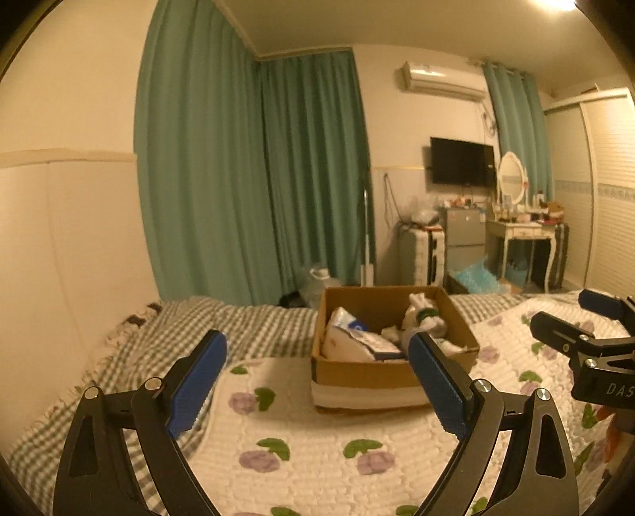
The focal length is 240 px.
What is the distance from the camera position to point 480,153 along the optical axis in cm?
173.0

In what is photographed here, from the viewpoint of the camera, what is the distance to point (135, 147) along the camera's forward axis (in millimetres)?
524

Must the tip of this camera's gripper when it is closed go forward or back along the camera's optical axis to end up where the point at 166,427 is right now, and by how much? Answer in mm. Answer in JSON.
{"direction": "back", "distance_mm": 79}

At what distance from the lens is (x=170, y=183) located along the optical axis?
800 millimetres

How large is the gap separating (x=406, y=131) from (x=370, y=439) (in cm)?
225.7

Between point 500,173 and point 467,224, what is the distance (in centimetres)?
83.7

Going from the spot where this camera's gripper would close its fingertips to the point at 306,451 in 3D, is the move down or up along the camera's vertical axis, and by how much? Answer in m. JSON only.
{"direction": "down", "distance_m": 0.196}

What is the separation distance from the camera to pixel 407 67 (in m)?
1.525

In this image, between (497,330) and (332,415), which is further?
(497,330)

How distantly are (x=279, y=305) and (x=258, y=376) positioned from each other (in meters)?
1.719

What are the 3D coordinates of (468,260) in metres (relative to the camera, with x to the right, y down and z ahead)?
(1.241, -0.063, 1.713)

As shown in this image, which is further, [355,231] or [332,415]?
[355,231]

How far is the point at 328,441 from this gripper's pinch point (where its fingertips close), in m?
0.230

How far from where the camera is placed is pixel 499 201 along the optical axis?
1.814 metres

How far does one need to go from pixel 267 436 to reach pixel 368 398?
144 millimetres

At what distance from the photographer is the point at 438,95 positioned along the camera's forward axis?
5.463 ft

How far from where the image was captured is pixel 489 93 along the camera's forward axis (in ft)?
5.118

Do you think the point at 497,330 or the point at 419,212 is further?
the point at 419,212

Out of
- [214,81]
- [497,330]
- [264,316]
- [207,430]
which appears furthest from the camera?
[214,81]

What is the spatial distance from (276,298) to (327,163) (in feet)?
4.192

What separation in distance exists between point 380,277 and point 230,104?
6.204 feet

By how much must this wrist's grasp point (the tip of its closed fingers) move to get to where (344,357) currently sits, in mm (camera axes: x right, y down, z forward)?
(35, 74, 154)

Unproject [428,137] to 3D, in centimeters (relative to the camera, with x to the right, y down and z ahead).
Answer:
(101.2, -118.2, 180.4)

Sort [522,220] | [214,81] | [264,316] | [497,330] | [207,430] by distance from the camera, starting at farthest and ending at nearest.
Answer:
[522,220] > [214,81] > [264,316] > [497,330] > [207,430]

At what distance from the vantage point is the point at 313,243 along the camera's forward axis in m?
2.260

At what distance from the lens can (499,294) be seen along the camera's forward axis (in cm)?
50.6

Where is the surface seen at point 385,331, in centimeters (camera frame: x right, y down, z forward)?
(11.5, 10.5, 38.5)
